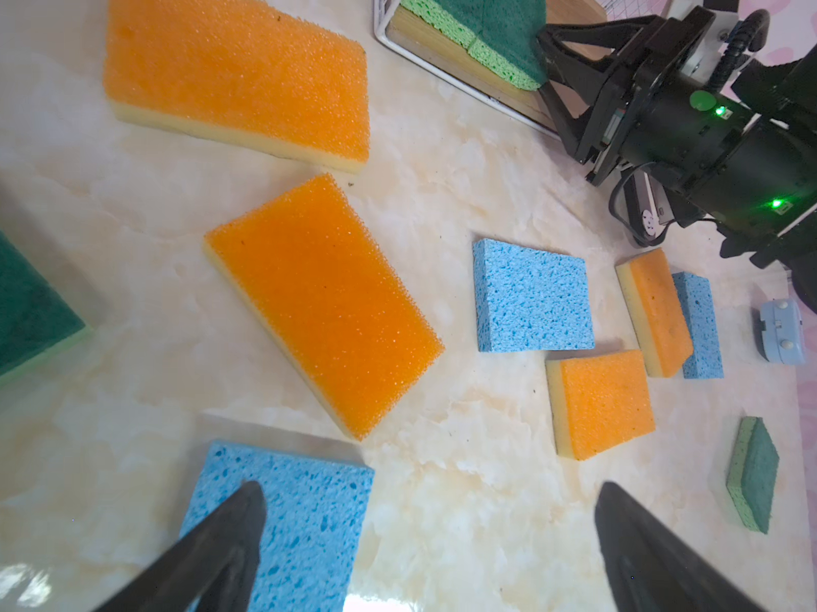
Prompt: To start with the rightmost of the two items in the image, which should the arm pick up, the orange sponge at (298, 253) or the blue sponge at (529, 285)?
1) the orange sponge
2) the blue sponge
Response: 2)

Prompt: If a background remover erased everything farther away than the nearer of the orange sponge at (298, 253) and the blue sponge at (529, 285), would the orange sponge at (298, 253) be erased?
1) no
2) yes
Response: 1)

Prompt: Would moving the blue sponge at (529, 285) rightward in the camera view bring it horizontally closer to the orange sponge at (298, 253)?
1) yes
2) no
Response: 2)

